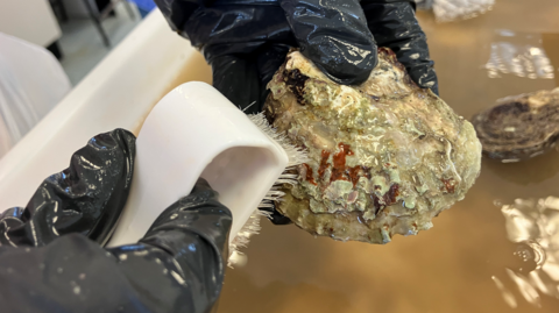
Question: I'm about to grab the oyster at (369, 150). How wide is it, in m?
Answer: 0.104 meters

